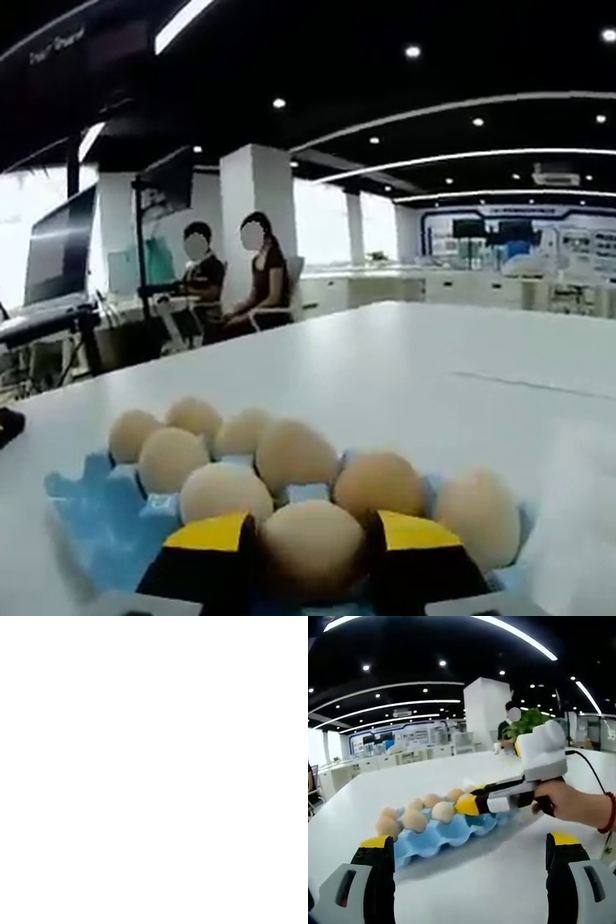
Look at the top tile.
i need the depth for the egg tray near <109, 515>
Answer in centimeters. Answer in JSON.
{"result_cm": 13.6}

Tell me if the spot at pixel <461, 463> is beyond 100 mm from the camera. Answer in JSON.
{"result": true}

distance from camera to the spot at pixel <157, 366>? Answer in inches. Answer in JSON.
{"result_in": 21.8}

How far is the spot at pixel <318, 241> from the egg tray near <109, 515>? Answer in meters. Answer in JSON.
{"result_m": 6.150}

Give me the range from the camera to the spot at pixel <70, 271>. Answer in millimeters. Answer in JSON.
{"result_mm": 592}

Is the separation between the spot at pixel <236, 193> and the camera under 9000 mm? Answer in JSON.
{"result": true}

